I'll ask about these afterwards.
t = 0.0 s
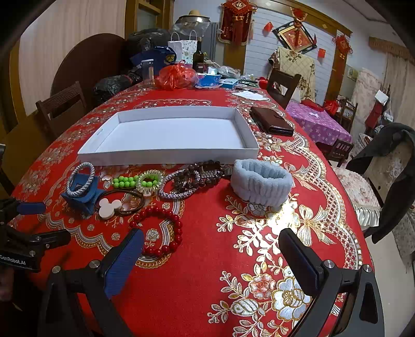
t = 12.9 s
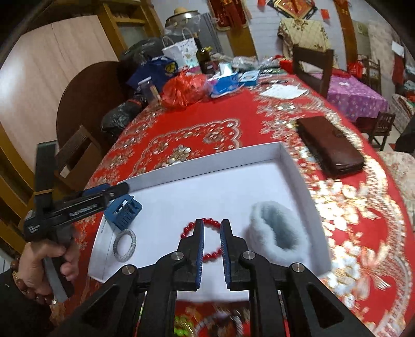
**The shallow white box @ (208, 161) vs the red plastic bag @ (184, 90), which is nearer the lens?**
the shallow white box

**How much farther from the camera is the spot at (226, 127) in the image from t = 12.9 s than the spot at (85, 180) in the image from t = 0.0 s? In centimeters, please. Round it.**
20 centimeters

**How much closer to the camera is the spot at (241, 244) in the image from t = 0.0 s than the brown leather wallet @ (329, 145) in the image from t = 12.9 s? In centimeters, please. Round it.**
5 centimeters

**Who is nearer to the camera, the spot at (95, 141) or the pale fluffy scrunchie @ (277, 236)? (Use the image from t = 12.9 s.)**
the pale fluffy scrunchie @ (277, 236)

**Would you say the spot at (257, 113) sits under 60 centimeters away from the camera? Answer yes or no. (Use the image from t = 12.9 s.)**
yes

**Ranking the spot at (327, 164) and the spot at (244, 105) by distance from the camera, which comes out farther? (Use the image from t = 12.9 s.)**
the spot at (244, 105)

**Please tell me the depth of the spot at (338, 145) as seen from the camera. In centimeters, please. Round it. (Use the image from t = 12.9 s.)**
around 21 centimeters

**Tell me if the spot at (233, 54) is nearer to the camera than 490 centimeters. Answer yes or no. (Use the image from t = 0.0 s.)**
yes

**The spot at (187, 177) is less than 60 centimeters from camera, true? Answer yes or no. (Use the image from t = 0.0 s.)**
yes

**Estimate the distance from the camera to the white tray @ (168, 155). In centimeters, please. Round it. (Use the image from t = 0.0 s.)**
around 24 centimeters

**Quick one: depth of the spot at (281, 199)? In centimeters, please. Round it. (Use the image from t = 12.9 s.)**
around 21 centimeters

